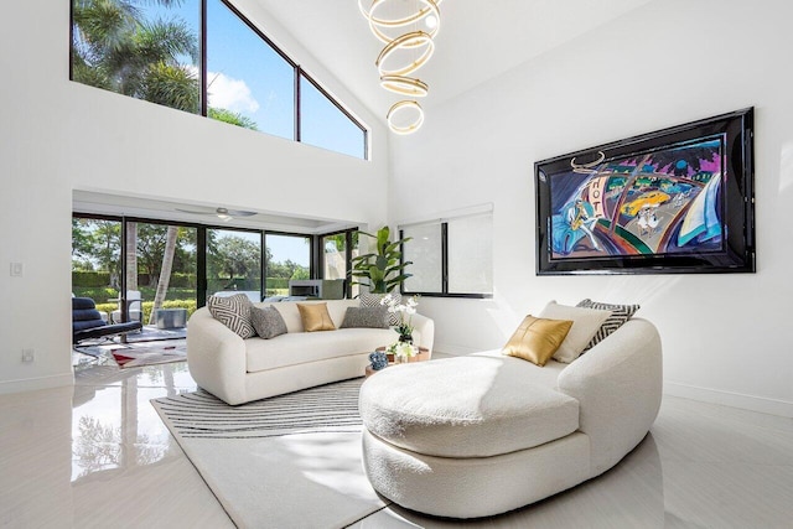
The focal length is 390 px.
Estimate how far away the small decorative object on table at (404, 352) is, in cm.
323.8
